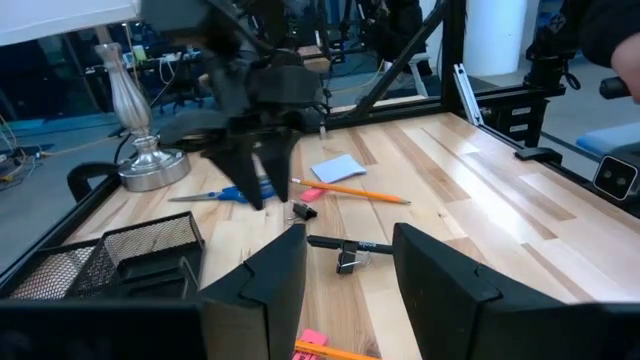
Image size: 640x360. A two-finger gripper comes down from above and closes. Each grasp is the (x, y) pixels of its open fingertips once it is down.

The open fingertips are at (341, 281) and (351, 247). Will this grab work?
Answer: Yes

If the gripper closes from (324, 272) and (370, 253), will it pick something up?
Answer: No

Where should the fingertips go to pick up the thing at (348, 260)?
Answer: [[309, 256], [390, 253]]

